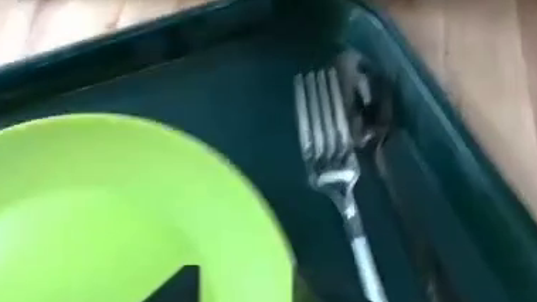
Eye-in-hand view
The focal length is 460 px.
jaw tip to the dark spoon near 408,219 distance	0.144 m
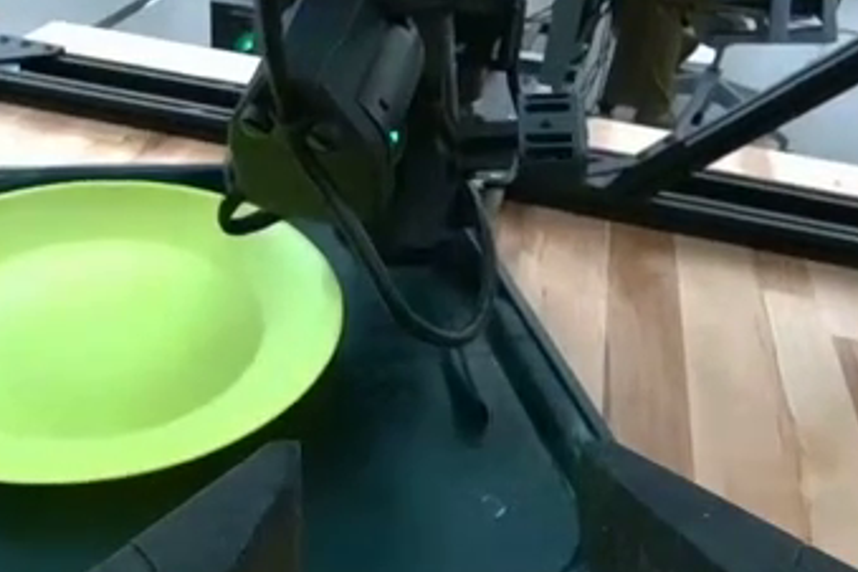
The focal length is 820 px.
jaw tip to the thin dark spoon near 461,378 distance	0.310 m
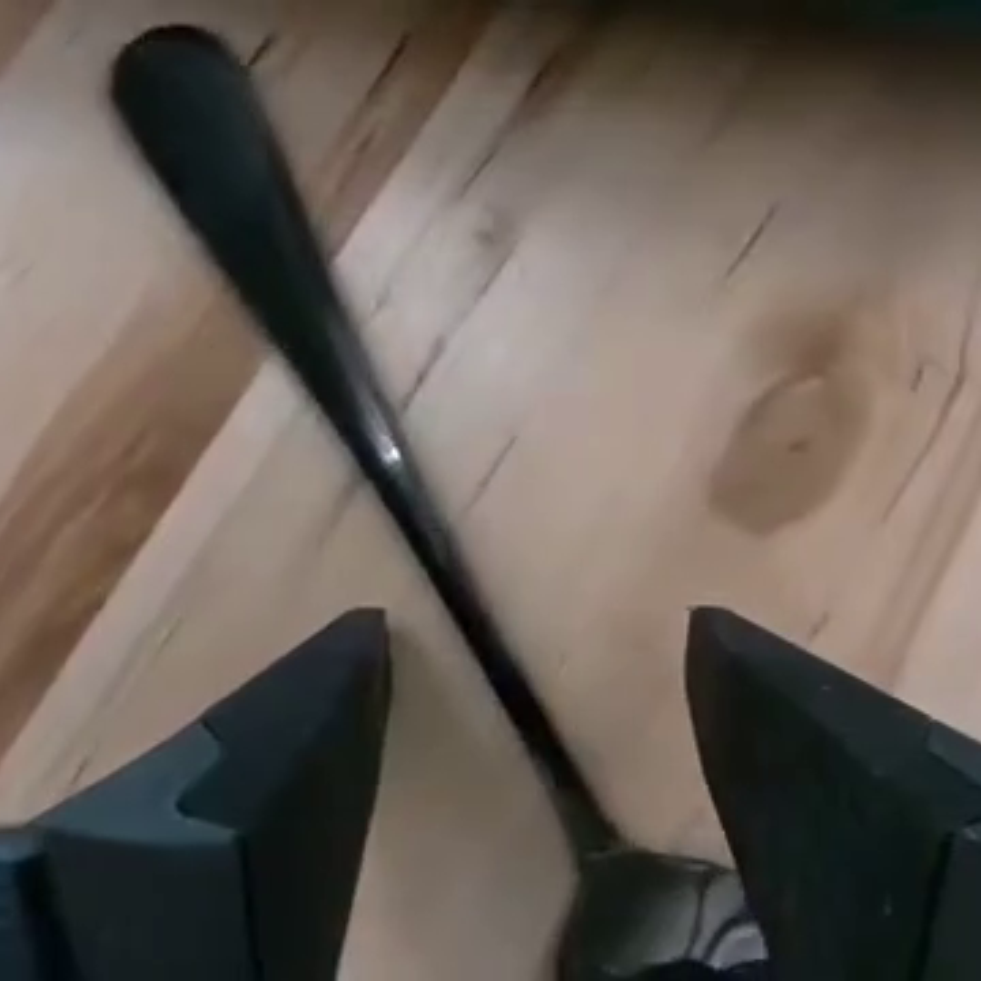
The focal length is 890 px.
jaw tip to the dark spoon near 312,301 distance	0.051 m
